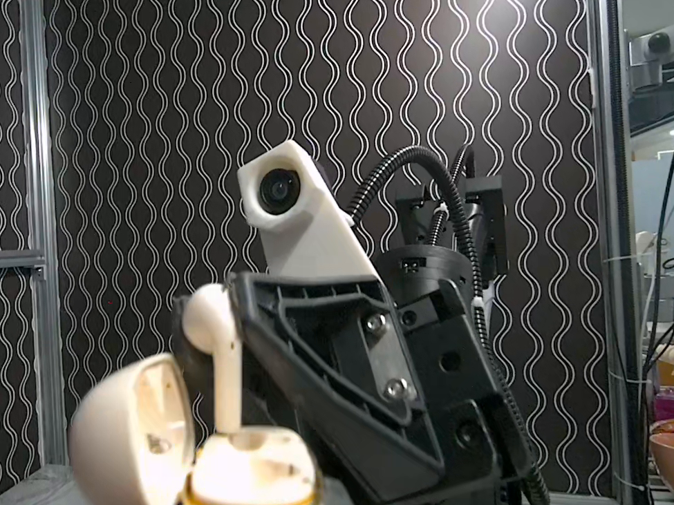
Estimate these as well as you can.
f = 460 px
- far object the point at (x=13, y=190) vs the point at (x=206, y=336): The point at (x=13, y=190)
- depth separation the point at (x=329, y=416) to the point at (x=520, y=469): 3.4 centimeters
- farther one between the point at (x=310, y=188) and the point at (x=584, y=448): The point at (x=584, y=448)
